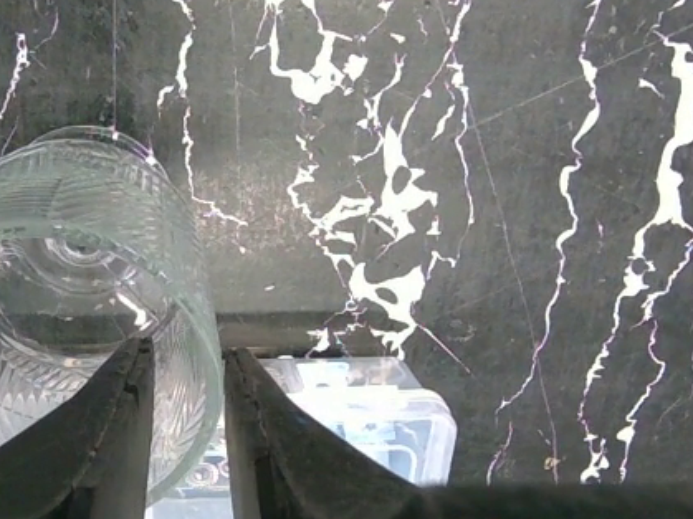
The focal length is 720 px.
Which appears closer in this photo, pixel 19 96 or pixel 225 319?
pixel 19 96

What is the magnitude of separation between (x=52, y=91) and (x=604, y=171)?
0.617ft

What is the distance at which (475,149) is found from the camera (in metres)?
0.254

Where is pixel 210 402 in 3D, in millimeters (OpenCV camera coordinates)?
(-28, 29, 143)

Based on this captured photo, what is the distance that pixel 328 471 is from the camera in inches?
3.27

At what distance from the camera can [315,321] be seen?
10.35 inches

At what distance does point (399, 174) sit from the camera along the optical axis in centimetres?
25.0

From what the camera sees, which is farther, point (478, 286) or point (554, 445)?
point (554, 445)

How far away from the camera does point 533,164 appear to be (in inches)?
10.29

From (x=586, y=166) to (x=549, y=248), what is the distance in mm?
31

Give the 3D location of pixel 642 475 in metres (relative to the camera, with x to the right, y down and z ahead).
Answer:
(0.123, 0.092, 0.331)

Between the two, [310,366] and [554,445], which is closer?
[310,366]

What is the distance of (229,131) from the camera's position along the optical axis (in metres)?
0.229

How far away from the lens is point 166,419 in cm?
15.4

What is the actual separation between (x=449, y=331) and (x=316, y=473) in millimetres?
201

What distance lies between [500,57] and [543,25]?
16mm

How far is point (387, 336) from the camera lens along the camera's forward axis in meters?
0.273

